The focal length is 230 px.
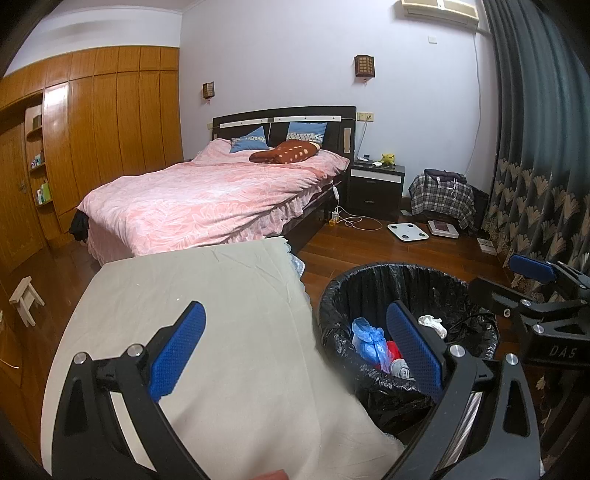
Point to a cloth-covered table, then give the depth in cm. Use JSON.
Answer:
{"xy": [221, 295], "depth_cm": 42.9}

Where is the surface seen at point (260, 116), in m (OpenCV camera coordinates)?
(-0.435, -1.508, 2.413)

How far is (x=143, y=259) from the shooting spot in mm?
541

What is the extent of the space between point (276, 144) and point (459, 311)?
2399mm

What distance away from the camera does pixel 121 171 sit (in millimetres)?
2383

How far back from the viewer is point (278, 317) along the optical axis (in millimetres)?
381

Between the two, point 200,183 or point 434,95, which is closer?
point 200,183

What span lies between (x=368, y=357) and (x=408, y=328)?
35.0 cm

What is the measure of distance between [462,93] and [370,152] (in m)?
1.227

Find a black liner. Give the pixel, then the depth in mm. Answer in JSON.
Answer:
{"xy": [332, 295], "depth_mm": 391}

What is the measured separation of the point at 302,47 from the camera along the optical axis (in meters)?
1.823

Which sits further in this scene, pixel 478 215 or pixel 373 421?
pixel 478 215

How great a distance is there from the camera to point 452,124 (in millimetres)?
1575

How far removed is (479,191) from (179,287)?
236.6 cm

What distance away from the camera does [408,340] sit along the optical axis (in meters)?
0.084

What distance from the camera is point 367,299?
0.469m

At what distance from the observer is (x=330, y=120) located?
206.3cm

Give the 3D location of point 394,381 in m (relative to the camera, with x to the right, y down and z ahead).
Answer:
(0.120, 0.171, 0.222)
